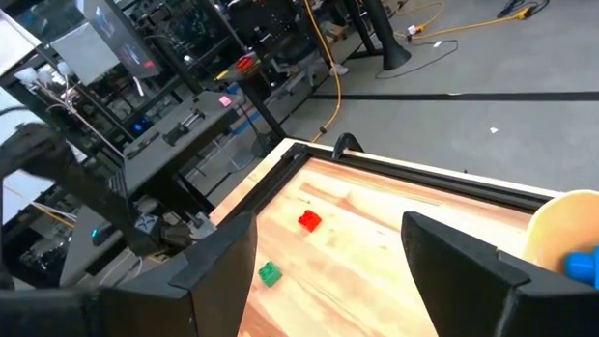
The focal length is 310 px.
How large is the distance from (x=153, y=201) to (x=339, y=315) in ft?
2.49

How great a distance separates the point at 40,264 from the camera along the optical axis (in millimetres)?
2870

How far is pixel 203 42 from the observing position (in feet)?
11.52

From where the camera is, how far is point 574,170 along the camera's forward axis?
1280mm

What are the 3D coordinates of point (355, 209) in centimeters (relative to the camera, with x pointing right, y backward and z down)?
(10.2, -57.4, 7.5)

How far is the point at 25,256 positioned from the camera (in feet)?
9.18

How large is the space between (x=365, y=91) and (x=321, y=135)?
609 millimetres

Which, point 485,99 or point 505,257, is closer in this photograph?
point 505,257

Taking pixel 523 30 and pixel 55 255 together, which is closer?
pixel 523 30

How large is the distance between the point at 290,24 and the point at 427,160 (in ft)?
4.61

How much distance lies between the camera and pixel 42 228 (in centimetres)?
275.6

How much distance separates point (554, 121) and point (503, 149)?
26.5 cm

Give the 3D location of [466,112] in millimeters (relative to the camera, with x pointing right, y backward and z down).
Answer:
(1026, -1906, -345)

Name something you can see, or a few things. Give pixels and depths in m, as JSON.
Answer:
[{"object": "tan plastic bin", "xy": [568, 223], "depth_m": 0.275}, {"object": "blue plastic brick", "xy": [586, 264], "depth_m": 0.272}, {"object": "light wooden slatted table", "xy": [376, 257], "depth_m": 0.474}, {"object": "small red plastic brick", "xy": [309, 221], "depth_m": 0.594}, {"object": "black metal frame rail", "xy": [424, 175], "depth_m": 0.527}, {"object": "small green plastic brick", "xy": [270, 274], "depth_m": 0.546}]

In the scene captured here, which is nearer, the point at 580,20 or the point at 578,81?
the point at 578,81

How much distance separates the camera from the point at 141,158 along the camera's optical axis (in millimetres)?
1136

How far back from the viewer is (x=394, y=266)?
447mm

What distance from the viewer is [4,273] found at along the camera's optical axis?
40.8 cm
